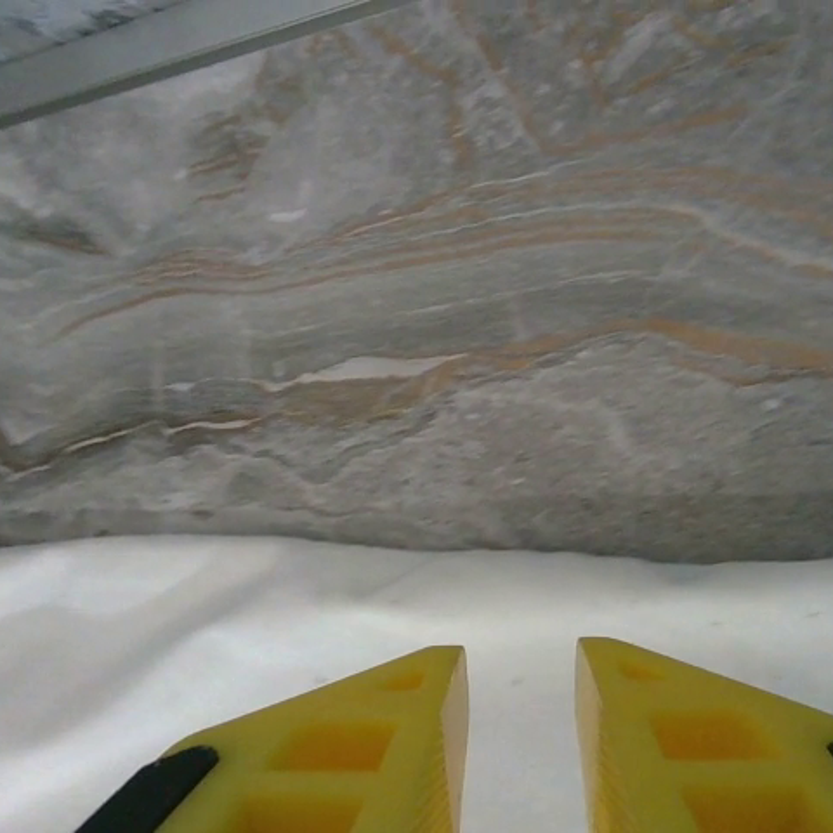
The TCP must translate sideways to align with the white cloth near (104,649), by 14.8 centimeters to the left.
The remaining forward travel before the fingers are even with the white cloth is 11.4 centimeters.
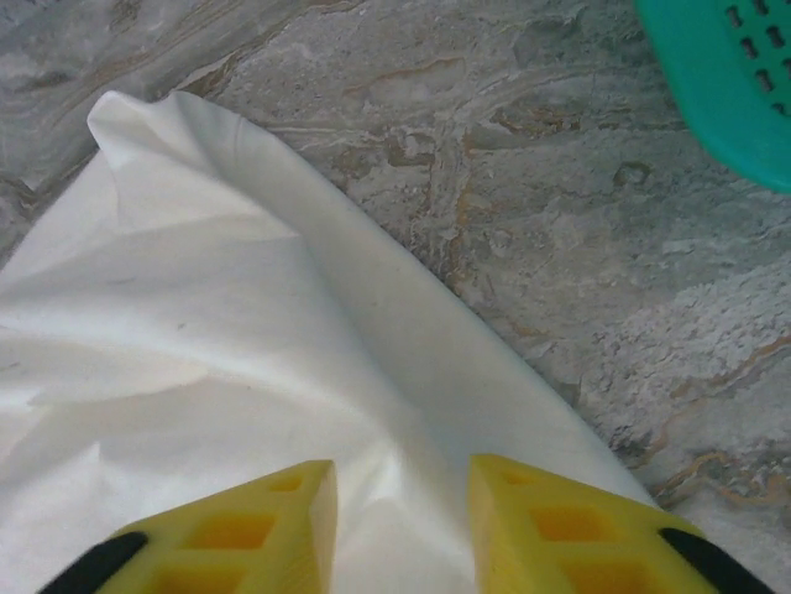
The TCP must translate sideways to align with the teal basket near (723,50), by 13.0 centimeters to the right.
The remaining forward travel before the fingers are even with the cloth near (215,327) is 14.3 centimeters.
